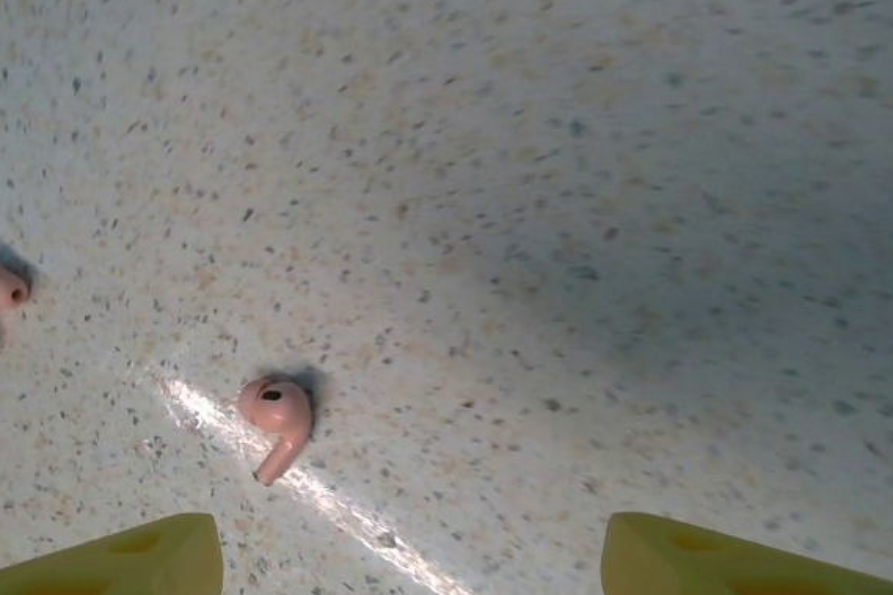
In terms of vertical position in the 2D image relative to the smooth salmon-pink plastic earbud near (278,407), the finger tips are further down.
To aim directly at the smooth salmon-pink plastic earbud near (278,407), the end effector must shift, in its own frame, down.
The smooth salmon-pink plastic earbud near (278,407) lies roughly 0.085m from the fingertips.
